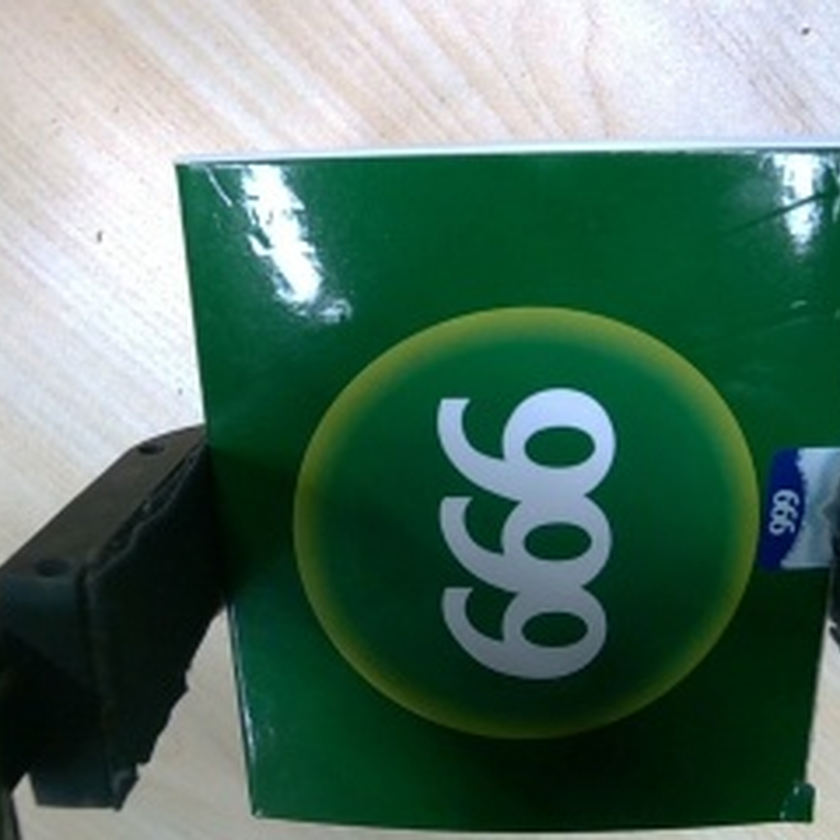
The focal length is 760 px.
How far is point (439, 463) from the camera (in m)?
0.085
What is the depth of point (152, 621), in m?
0.074
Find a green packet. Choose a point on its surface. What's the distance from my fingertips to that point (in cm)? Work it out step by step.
Where the fingertips would meet: at (510, 464), depth ≈ 11.2 cm
Green packet: at (530, 337), depth ≈ 8.1 cm
Forward = object depth - fingertip depth = 8.1 - 11.2 = -3.1 cm
Right of the fingertips ≈ 0.0 cm
Down from the fingertips ≈ -1.5 cm
Distance = sqrt(forward^2 + right^2 + down^2) = sqrt((-3.1)^2 + 0.0^2 + (-1.5)^2) = 3.4 cm
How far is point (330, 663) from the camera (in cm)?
9.3
